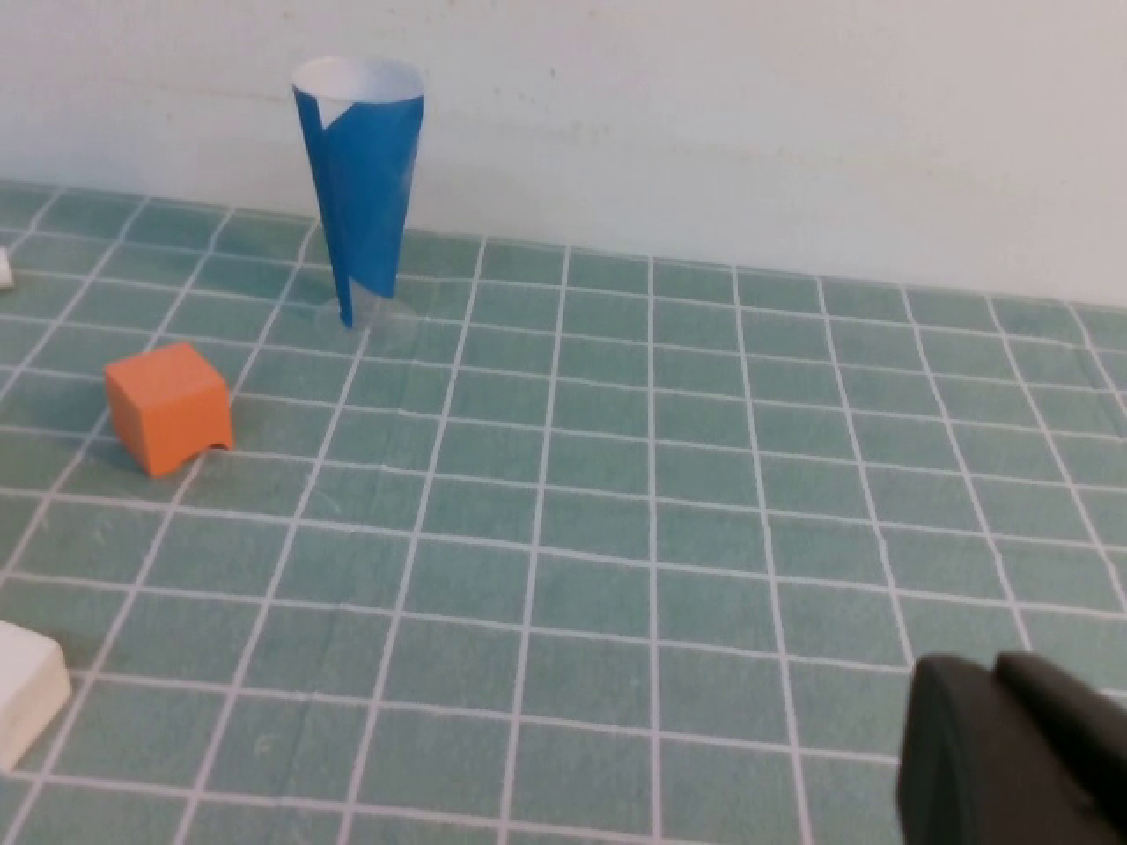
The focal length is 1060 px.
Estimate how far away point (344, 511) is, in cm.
45.6
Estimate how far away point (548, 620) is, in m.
0.425
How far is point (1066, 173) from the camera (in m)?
0.596
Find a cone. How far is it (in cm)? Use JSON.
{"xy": [361, 187], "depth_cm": 46.9}
